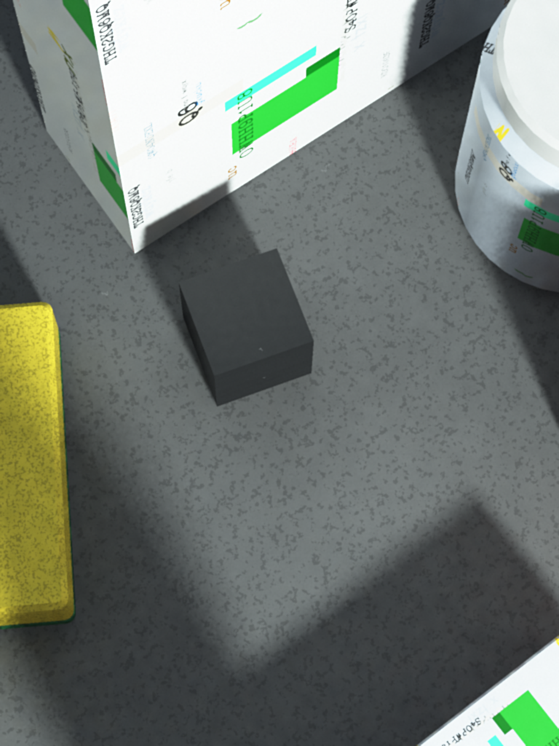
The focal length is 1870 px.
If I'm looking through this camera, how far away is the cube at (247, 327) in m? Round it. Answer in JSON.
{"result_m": 0.64}
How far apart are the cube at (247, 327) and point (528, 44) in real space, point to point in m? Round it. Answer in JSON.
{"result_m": 0.13}
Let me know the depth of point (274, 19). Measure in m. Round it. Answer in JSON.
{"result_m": 0.59}
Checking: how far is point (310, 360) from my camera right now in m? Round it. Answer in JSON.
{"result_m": 0.66}
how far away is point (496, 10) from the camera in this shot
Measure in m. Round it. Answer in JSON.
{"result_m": 0.70}
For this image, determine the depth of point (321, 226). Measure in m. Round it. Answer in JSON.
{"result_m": 0.69}
